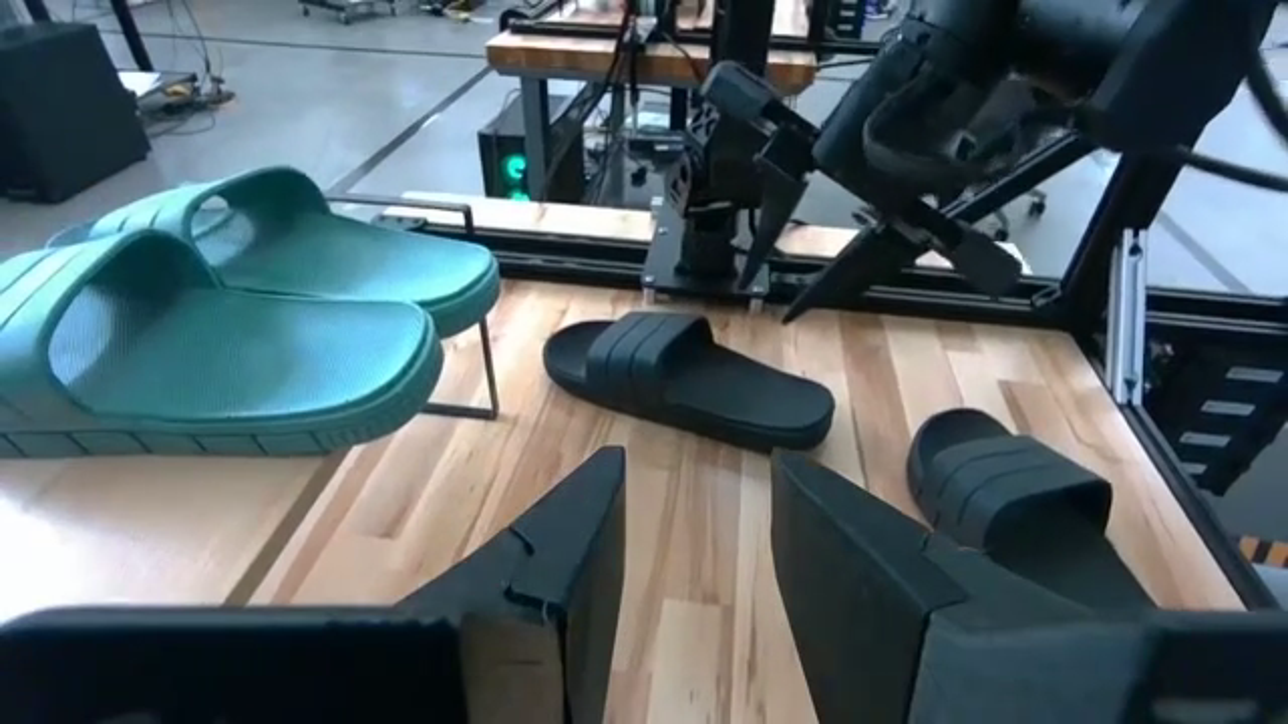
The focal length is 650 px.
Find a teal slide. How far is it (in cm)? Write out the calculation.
Pixel: (256, 220)
Endpoints: (140, 199), (500, 284)
Size in the image = sqrt((500 - 140)**2 + (284 - 199)**2) = 370 px
Actual size ~ 20.4 cm
Depth = focal length * actual size / size in the image = 650 * 20.4 / 370 = 35.8 cm
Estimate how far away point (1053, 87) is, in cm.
30.2
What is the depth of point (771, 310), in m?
0.670
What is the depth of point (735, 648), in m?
0.383
